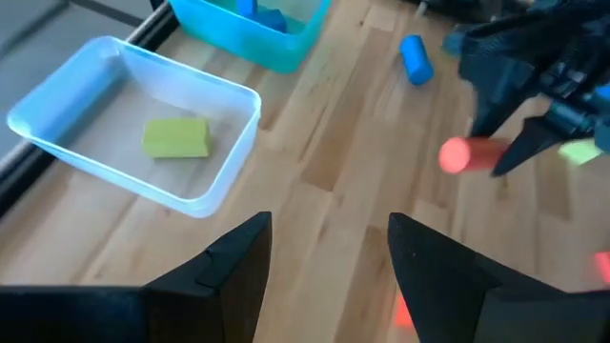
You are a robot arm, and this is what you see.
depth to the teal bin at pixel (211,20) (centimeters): 37.2
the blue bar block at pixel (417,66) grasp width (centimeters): 3.0
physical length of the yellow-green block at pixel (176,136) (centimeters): 6.3
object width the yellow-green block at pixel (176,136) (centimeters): 3.9
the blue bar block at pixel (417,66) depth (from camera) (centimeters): 40.4
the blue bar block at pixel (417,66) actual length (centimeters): 7.1
